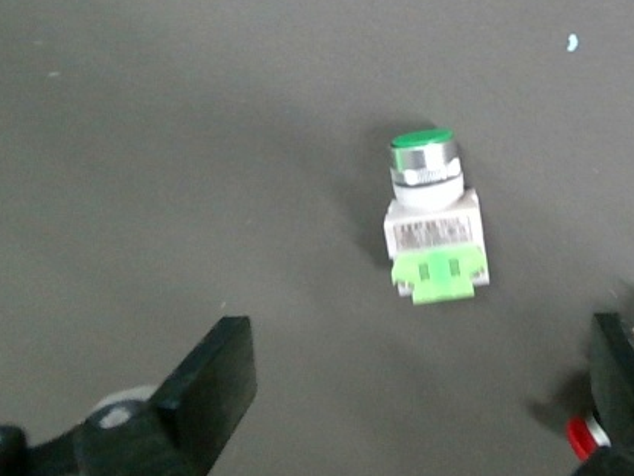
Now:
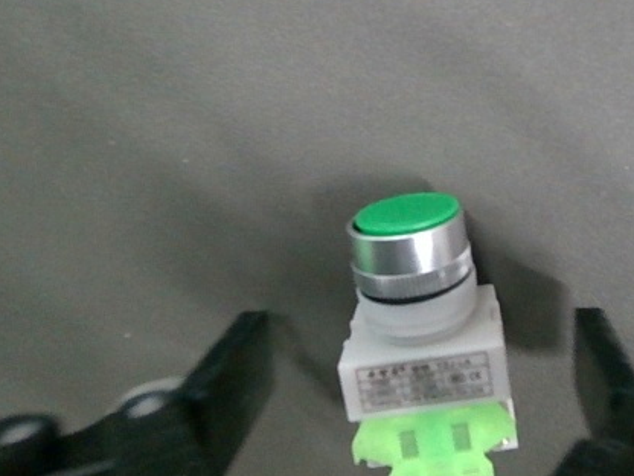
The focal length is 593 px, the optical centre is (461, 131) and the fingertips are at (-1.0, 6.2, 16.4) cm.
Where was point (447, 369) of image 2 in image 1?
[446, 226]
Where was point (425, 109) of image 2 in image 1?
[433, 79]
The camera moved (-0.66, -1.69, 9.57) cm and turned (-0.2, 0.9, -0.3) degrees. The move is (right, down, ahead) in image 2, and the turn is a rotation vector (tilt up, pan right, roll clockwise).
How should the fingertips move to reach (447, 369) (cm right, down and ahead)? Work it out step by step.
Match in image 1: (446, 226)
Lens distortion: small
Without the rotation = (446, 226) rotated by (0.2, -0.9, 0.3) degrees = (436, 224)
Disparity in y = 224 - 369 = -145 px
Pixels from centre = 224 - 131 = 93 px
Depth = (focal length * move down - pixels from centre * move ahead) / disparity = (593 * (-1.69) - 93 * 9.57) / (-145) = (-1002.17 - 890.01) / (-145) = -1892.18 / (-145) = 13.0 cm
Right of the camera = (x - centre x) * depth / focal length = (447 - 461) * 13.0 / 593 = -0.3 cm
Down from the camera = (y - centre y) * depth / focal length = (369 - 131) * 13.0 / 593 = 5.2 cm
From the fingertips = (right, down, depth) - fingertips = (-0.3, 5.2, 13.0) - (-1.0, 6.2, 16.4) = (0.7, -1.0, -3.4) cm
Between the fingers? maybe
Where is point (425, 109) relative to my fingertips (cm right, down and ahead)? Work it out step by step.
Match in image 1: (433, 79)
Lens distortion: small
Without the rotation = (433, 79) rotated by (0.2, -0.9, 0.3) degrees = (424, 77)
Disparity in y = 77 - 109 = -32 px
Pixels from centre = 77 - 131 = -54 px
Depth = (focal length * move down - pixels from centre * move ahead) / disparity = (593 * (-1.69) - (-54) * 9.57) / (-32) = (-1002.17 - (-516.78)) / (-32) = -485.39 / (-32) = 15.2 cm
Right of the camera = (x - centre x) * depth / focal length = (425 - 461) * 15.2 / 593 = -0.9 cm
Down from the camera = (y - centre y) * depth / focal length = (109 - 131) * 15.2 / 593 = -0.6 cm
From the fingertips = (right, down, depth) - fingertips = (-0.9, -0.6, 15.2) - (-1.0, 6.2, 16.4) = (0.1, -6.8, -1.2) cm
Between the fingers? no
